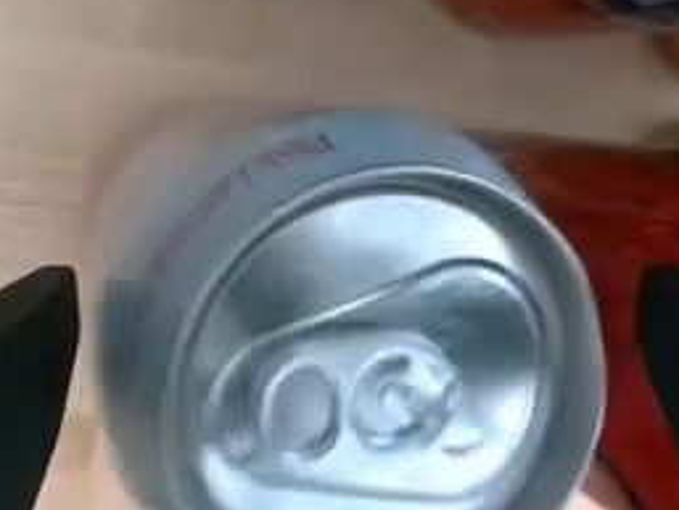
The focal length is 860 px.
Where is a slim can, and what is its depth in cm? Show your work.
Position in the image: (355, 352)
Endpoints: (101, 363), (601, 363)
Size in the image = 601 - 101 = 500 px
Actual size ~ 6.3 cm
Distance from the camera = focal length * actual size / size in the image = 860 * 6.3 / 500 = 10.8 cm
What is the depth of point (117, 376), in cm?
10.7
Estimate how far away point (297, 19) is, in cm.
22.0
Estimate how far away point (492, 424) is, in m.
0.107
